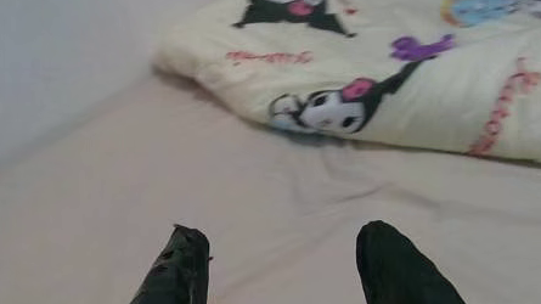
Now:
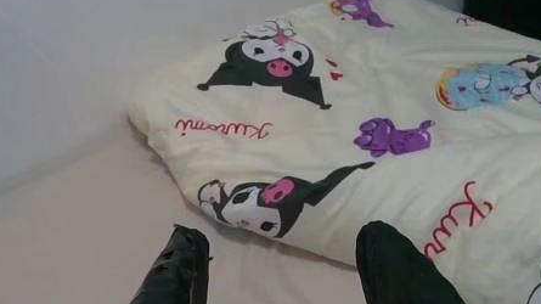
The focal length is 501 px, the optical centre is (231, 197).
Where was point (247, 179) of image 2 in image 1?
[314, 89]
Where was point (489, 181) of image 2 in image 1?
[534, 57]
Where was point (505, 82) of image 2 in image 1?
[496, 3]
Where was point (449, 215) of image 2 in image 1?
[508, 86]
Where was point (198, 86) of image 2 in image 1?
[234, 25]
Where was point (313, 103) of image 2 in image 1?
[338, 34]
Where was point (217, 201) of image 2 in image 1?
[293, 110]
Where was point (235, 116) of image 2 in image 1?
[275, 47]
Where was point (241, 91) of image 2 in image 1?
[272, 28]
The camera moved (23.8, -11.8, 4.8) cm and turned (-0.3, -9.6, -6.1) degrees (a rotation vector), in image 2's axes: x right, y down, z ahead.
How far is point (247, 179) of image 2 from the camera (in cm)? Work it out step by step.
Same point in image 1: (314, 89)
Lens distortion: small
Corrected for the turn = (314, 89) rotated by (0.3, 9.6, 6.1) degrees = (416, 96)
Shift in x = 416 − 247 = 169 px
Pixels from centre = 416 − 231 = 185 px
Depth = (focal length × move right − pixels from centre × move ahead) ÷ shift = (501 × 23.8 − 185 × 4.8) ÷ 169 = (11923.8 − 888) ÷ 169 = 11035.8 ÷ 169 = 65.3 cm
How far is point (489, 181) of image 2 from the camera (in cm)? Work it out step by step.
Same point in image 1: (534, 57)
Lens distortion: small
Corrected for the turn = (534, 57) rotated by (0.3, 9.6, 6.1) degrees = (679, 78)
Shift in x = 679 − 489 = 190 px
Pixels from centre = 679 − 231 = 448 px
Depth = (focal length × move right − pixels from centre × move ahead) ÷ shift = (501 × 23.8 − 448 × 4.8) ÷ 190 = (11923.8 − 2150.4) ÷ 190 = 9773.4 ÷ 190 = 51.4 cm
